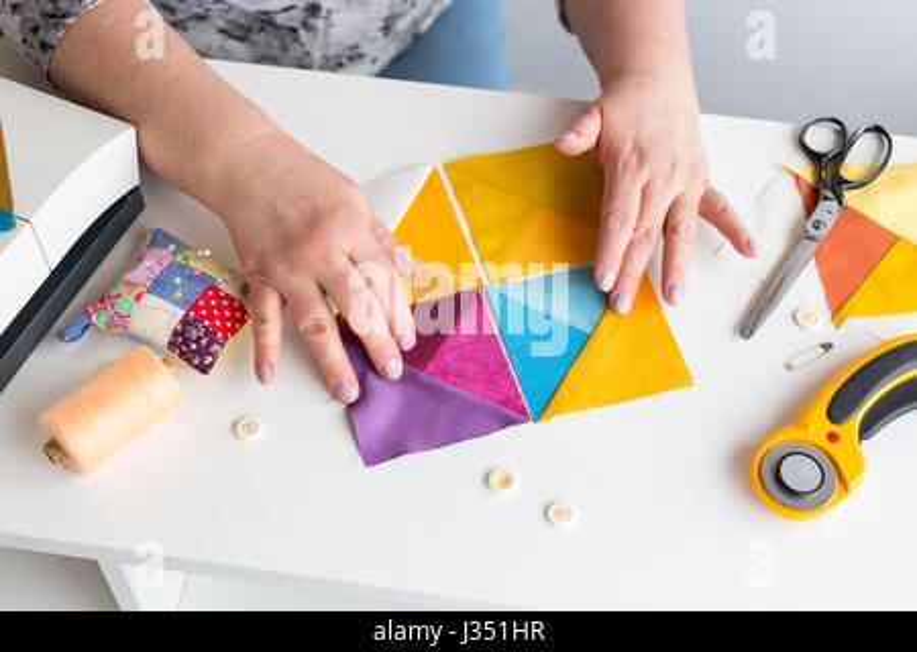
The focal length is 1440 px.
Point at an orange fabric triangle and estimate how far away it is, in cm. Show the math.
Location: (624, 359)
Opposite edges: (541, 418), (667, 327)
Apparent span = √((667 − 541)² + (418 − 327)²) = 155 px
Physical span ≈ 7.5 cm
Depth = focal length × physical span ÷ apparent span = 1440 × 7.5 ÷ 155 = 69.7 cm
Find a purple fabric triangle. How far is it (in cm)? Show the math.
Location: (416, 412)
Opposite edges: (351, 406), (526, 420)
Apparent span = √((526 − 351)² + (420 − 406)²) = 176 px
Physical span ≈ 8.3 cm
Depth = focal length × physical span ÷ apparent span = 1440 × 8.3 ÷ 176 = 67.9 cm
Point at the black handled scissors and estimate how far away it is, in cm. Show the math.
Location: (818, 214)
Opposite edges: (748, 339), (867, 125)
Apparent span = √((867 − 748)² + (339 − 125)²) = 245 px
Physical span ≈ 12.4 cm
Depth = focal length × physical span ÷ apparent span = 1440 × 12.4 ÷ 245 = 72.9 cm
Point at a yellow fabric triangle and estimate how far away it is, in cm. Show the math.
Location: (530, 204)
Opposite edges: (453, 188), (600, 219)
Apparent span = √((600 − 453)² + (219 − 188)²) = 150 px
Physical span ≈ 7.9 cm
Depth = focal length × physical span ÷ apparent span = 1440 × 7.9 ÷ 150 = 75.8 cm
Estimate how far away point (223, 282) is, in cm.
70.4
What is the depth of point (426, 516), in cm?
64.7
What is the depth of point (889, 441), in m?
0.674
